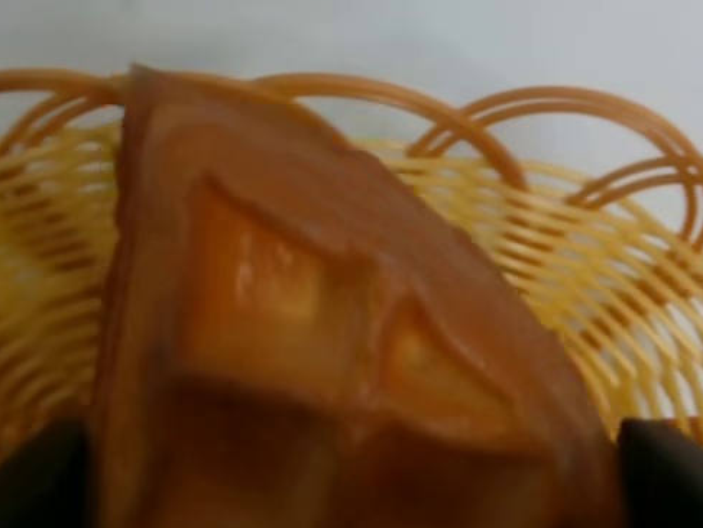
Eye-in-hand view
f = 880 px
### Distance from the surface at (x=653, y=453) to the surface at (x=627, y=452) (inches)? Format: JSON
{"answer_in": 0.3}

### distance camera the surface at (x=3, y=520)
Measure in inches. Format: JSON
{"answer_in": 3.6}

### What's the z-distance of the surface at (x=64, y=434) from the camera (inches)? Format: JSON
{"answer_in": 4.3}

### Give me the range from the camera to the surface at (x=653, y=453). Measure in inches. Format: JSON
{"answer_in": 4.3}

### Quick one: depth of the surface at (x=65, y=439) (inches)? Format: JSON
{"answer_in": 4.3}

